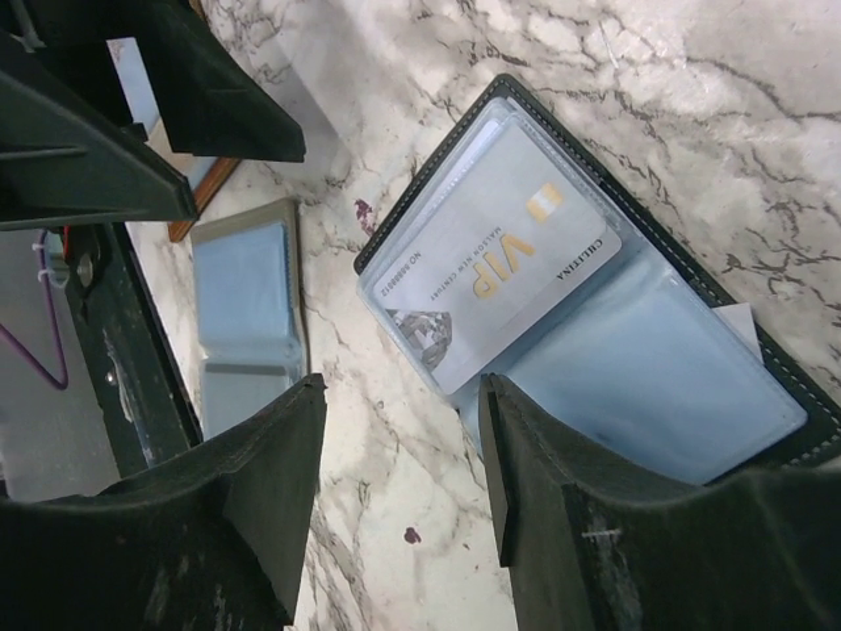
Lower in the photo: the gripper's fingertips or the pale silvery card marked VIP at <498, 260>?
The gripper's fingertips.
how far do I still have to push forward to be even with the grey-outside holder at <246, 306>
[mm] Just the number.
111
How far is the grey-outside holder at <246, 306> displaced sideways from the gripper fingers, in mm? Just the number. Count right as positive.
-94
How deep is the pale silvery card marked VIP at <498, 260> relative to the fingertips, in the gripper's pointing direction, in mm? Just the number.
48
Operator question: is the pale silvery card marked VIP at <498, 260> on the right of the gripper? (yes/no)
Yes.
